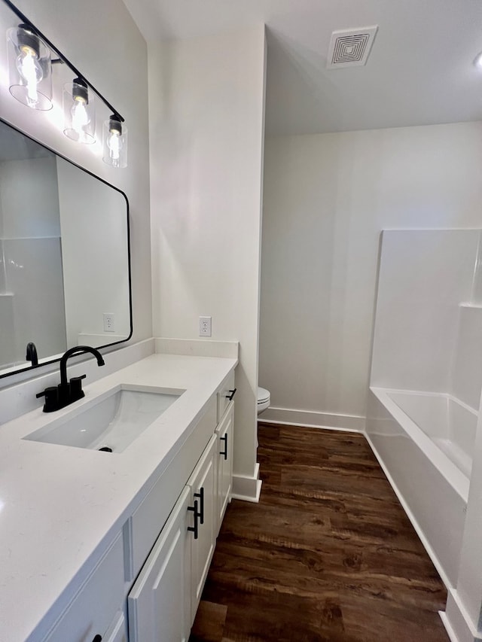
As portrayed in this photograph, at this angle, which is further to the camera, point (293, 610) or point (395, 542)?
point (395, 542)

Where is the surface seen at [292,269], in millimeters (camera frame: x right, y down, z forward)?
(478, -474, 2555)

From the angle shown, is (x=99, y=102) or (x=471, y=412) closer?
(x=99, y=102)

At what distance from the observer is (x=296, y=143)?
2.42 m

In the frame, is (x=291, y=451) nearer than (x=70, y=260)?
No

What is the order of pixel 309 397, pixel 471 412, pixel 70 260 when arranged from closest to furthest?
1. pixel 70 260
2. pixel 471 412
3. pixel 309 397

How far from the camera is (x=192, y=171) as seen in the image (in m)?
1.59

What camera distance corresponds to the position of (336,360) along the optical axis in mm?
2564

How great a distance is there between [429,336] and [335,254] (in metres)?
1.04

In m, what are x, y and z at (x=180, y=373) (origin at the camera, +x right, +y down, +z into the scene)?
(-0.29, 0.25, 1.33)

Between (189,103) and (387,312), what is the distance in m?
2.09

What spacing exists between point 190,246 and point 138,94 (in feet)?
2.77

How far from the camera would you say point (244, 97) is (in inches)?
58.6

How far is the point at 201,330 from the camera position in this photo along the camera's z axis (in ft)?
5.48

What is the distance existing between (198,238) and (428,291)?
6.38 ft

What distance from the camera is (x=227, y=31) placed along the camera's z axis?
1470mm

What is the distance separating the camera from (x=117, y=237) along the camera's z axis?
1.41 meters

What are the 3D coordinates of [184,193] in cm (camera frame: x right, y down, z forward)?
(-33, -75, 161)

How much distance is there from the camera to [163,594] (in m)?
0.72

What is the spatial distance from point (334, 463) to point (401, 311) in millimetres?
1353

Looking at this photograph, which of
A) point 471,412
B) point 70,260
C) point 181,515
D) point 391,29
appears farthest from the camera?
point 471,412

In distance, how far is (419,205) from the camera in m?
2.29

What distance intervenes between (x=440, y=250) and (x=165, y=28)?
237cm
